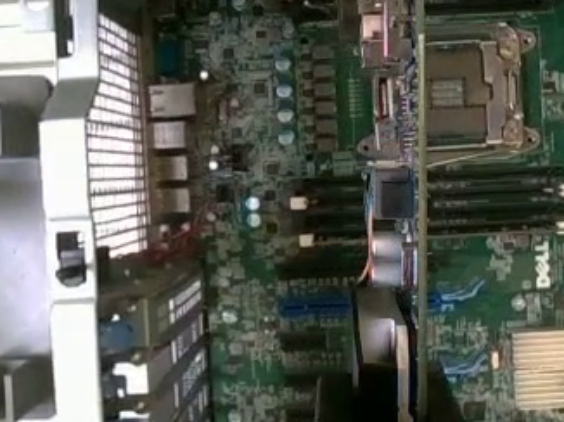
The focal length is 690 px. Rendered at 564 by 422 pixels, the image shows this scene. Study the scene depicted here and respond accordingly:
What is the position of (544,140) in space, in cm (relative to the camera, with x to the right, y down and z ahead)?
(14.8, -3.9, 37.3)

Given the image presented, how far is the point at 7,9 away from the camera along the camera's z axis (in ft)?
1.378

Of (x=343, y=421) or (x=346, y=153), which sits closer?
(x=343, y=421)

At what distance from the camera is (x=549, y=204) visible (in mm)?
370

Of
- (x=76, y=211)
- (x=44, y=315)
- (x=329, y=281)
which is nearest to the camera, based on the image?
(x=76, y=211)

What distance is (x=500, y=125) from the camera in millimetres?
370

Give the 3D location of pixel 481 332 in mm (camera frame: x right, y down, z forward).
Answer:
(114, 69, 383)

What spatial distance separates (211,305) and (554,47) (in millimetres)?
242

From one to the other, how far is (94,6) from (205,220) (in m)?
0.159

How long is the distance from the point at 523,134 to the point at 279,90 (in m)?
0.139

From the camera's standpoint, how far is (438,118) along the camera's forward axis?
1.229ft

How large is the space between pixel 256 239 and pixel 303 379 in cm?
8.4

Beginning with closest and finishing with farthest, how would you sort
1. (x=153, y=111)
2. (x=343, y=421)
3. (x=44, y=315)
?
(x=343, y=421), (x=153, y=111), (x=44, y=315)

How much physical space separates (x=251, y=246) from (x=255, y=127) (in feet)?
0.221

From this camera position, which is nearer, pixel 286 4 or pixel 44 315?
pixel 286 4

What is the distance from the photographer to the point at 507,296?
0.381 meters

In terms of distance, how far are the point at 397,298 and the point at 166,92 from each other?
0.764ft

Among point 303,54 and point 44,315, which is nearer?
point 303,54

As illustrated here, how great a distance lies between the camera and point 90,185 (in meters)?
0.249

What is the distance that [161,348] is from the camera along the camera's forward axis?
0.309 meters

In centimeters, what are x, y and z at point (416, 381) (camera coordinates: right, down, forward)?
(2.9, 3.6, 14.5)

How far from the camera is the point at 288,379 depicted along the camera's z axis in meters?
0.394

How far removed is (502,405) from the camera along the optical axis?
0.383 meters
